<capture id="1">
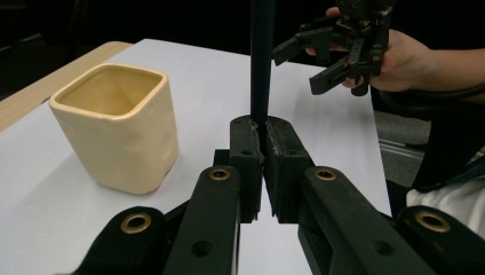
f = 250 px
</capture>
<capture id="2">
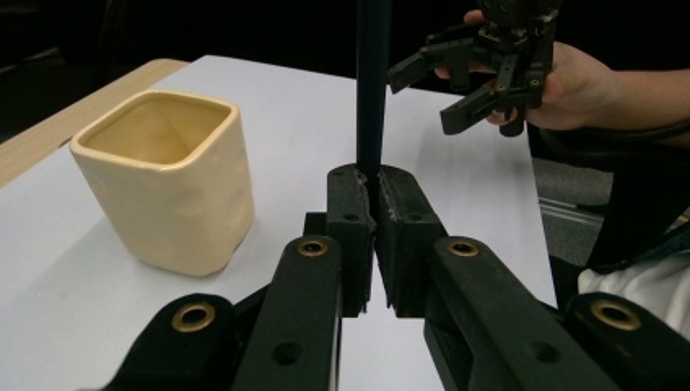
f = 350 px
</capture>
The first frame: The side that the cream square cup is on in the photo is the left.
